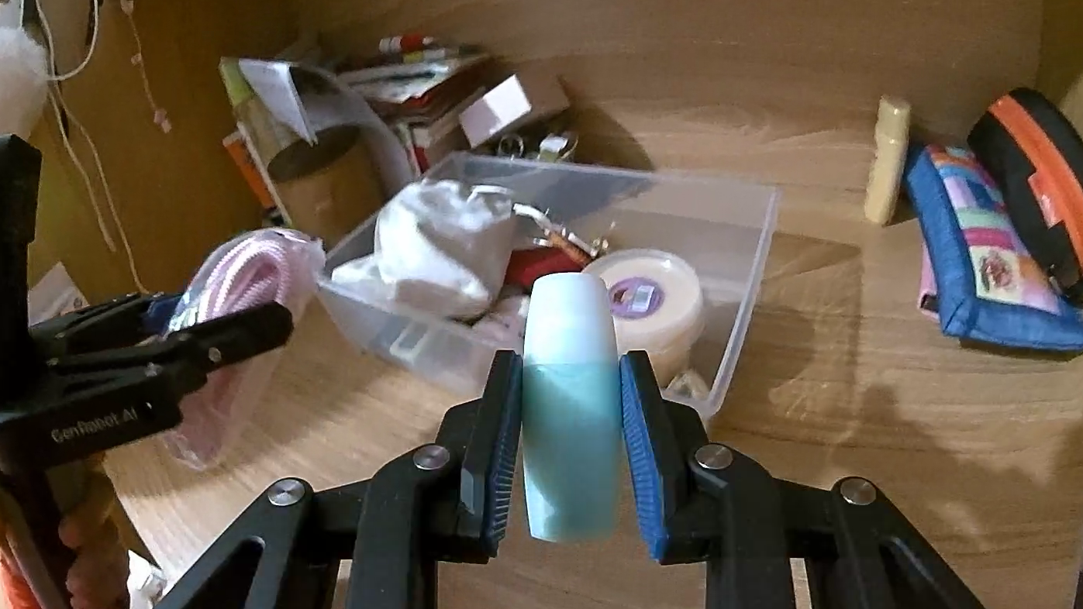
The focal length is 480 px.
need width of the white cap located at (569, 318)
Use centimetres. The span of the white cap located at (569, 318) from edge to edge is 2.2 cm.
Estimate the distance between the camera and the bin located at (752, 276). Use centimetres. The bin located at (752, 276) is at a depth of 21.5 cm.
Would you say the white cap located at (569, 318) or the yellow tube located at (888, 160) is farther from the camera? Measured from the camera, the farther of the white cap located at (569, 318) and the yellow tube located at (888, 160) is the yellow tube.
